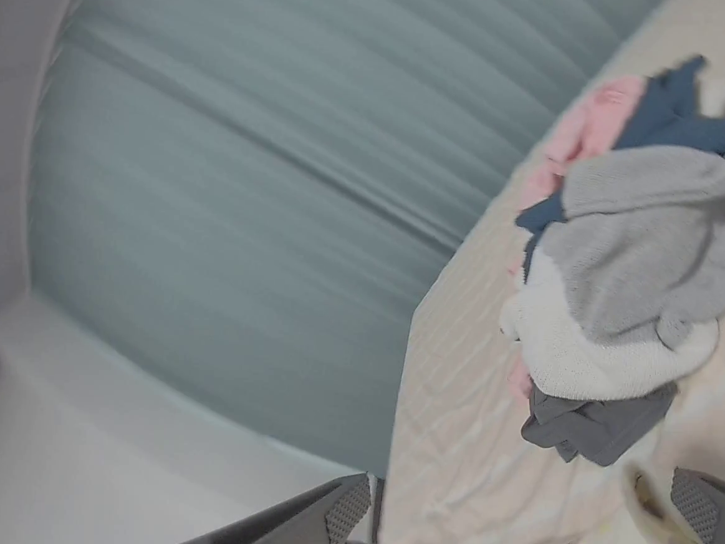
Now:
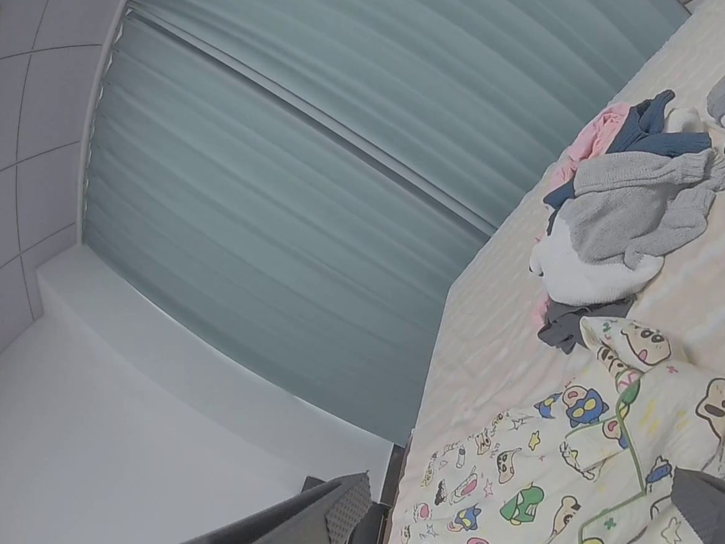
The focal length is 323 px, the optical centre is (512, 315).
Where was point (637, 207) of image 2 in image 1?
[673, 239]
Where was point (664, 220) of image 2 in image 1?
[711, 257]
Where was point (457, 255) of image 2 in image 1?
[420, 274]
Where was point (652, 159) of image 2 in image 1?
[695, 159]
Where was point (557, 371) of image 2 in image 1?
[555, 489]
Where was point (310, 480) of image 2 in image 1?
hidden
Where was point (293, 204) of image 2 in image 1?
[235, 231]
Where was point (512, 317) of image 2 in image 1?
[484, 375]
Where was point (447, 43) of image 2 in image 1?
[394, 34]
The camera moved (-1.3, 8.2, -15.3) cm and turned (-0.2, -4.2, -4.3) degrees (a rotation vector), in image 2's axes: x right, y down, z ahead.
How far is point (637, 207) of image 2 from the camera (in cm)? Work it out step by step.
Match in image 1: (673, 239)
Lens distortion: too large to triangulate
Depth by eye ~ 35.6 cm
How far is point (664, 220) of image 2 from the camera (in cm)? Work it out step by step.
Match in image 1: (711, 257)
Lens distortion: too large to triangulate
Depth by eye ~ 36.1 cm
